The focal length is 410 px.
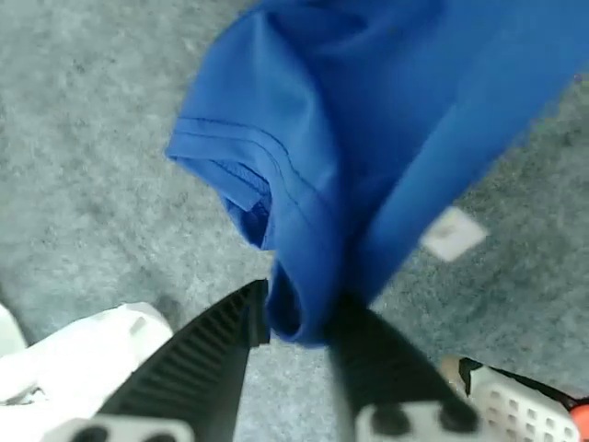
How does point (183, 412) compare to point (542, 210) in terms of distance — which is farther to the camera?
point (542, 210)

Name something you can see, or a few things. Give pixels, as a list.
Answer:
- blue shirt (368, 138)

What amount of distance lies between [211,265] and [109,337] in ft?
0.205

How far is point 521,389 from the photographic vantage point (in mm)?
217

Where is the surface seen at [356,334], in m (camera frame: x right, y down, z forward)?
(0.016, 0.029, 0.107)

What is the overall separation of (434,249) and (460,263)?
0.050ft

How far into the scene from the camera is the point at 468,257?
0.210 meters

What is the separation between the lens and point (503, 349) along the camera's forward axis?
21.9 centimetres

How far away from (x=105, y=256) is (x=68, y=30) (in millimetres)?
114

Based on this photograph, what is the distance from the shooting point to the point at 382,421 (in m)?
0.074

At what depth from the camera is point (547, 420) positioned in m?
0.213

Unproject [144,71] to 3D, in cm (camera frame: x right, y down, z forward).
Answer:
(-7.1, -7.2, 20.0)

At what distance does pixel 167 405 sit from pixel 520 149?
186mm

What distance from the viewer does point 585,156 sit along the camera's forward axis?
7.60 inches

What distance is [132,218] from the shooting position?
221mm

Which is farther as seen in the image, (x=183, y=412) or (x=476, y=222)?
(x=476, y=222)

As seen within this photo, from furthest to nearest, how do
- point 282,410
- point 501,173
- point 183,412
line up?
1. point 282,410
2. point 501,173
3. point 183,412

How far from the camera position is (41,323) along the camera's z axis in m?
0.244
